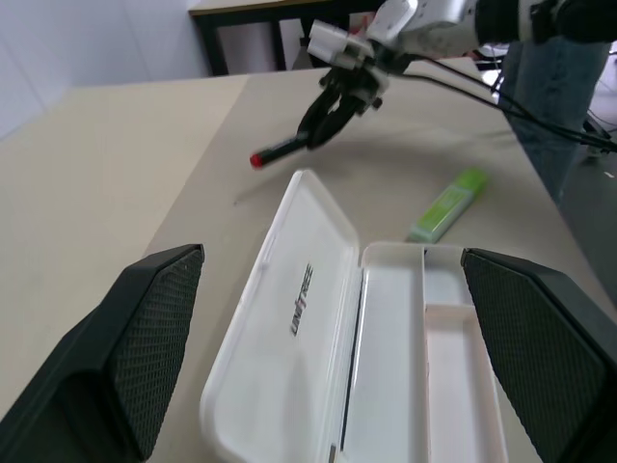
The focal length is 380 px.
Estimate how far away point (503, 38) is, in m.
0.34
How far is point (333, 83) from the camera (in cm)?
39.1
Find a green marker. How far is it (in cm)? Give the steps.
Location: (459, 195)
Opposite edges: (437, 199), (457, 216)
Apparent size = √((457 - 437)² + (216 - 199)²) = 26 px
True size ≈ 2.3 cm
Depth = focal length · true size / apparent size = 380 · 2.3 / 26 = 33.6 cm
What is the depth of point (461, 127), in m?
0.46
